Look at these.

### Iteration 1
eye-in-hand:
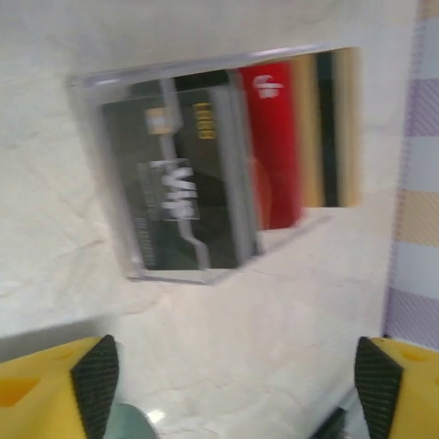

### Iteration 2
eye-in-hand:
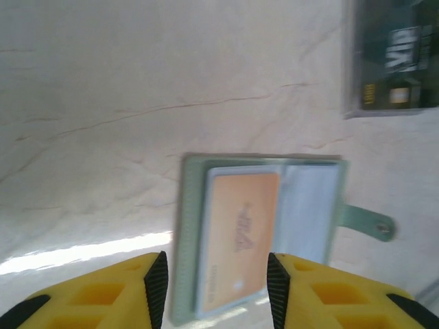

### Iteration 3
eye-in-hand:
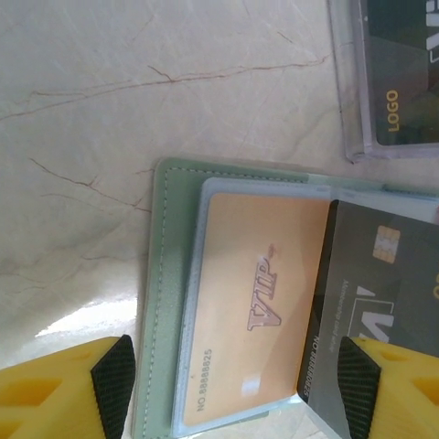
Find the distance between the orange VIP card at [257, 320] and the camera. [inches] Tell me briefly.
Maybe 5.2 inches.
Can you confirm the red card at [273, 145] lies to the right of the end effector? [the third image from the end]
Yes
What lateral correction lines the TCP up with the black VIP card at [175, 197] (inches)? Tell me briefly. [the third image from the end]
Close to 1.1 inches left.
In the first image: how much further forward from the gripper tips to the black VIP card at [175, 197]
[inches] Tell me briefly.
3.5 inches or so.
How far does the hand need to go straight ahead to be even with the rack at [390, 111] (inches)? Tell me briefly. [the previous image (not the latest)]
5.6 inches along the approach axis.
